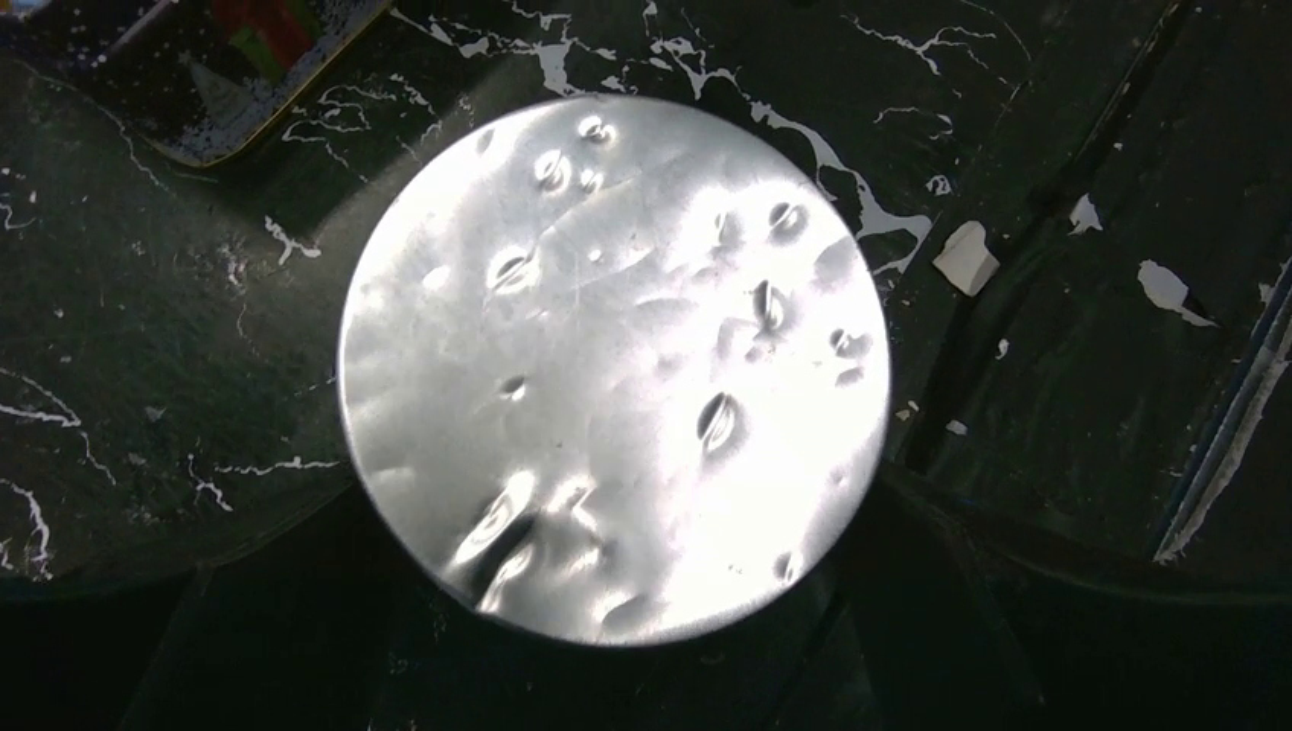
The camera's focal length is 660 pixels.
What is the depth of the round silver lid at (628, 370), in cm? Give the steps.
Real size: about 8.0 cm
Endpoints: (340, 370), (889, 370)
Apparent size = 889 - 340 = 549 px
Depth = focal length * real size / apparent size = 660 * 8.0 / 549 = 9.6 cm
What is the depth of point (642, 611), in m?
0.09
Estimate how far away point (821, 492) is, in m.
0.10
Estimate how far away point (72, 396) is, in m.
0.15
